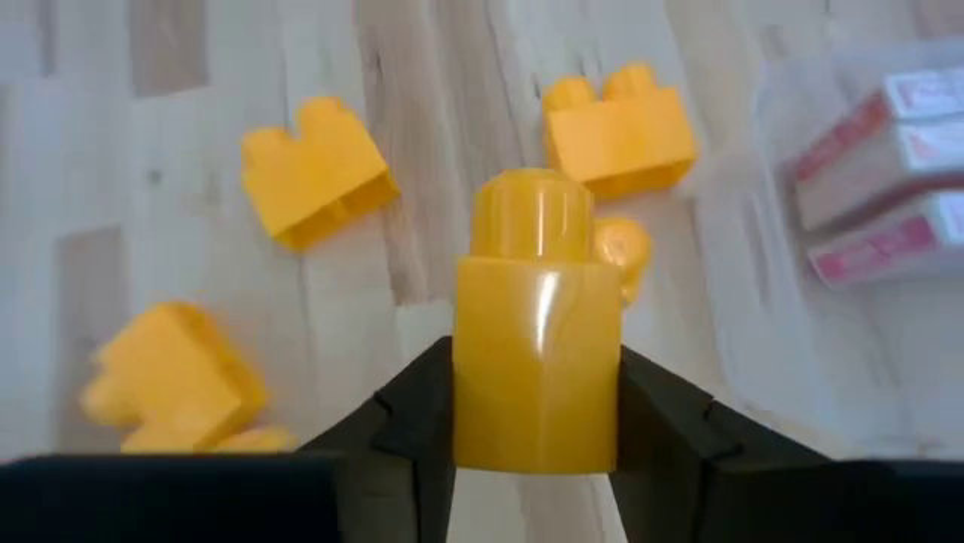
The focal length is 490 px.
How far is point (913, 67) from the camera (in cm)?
26.1
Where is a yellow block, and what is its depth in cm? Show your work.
Position in the image: (535, 355)
Edges: (521, 472), (565, 174)
Size in pixels = sqrt((565 - 521)^2 + (472 - 174)^2) = 301 px
Actual size: about 5.7 cm
Depth = focal length * actual size / size in pixels = 490 * 5.7 / 301 = 9.3 cm
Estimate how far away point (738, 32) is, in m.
0.270
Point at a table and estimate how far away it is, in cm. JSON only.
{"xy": [339, 340], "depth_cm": 24.5}
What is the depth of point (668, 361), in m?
0.236
